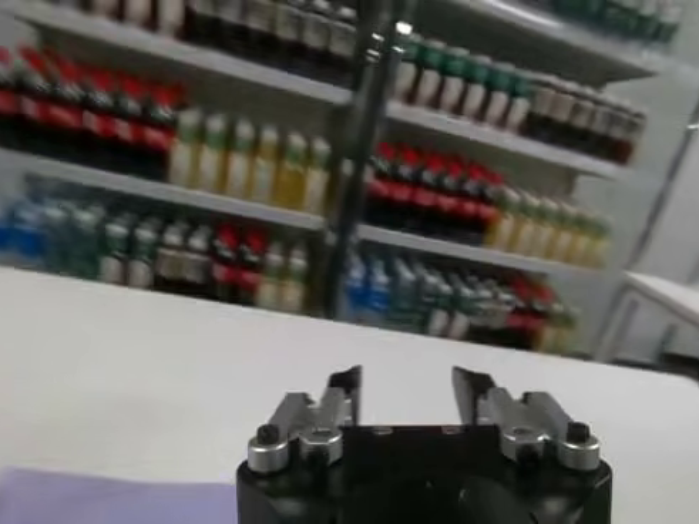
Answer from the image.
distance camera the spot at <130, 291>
0.57 metres
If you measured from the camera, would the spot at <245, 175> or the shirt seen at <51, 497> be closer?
the shirt seen at <51, 497>
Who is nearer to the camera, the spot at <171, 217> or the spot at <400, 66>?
the spot at <400, 66>
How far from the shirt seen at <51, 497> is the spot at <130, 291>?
0.30 metres
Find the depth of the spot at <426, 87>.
1.33 metres
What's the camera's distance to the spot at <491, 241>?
1.51 metres
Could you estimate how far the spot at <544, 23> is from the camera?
1.32 metres
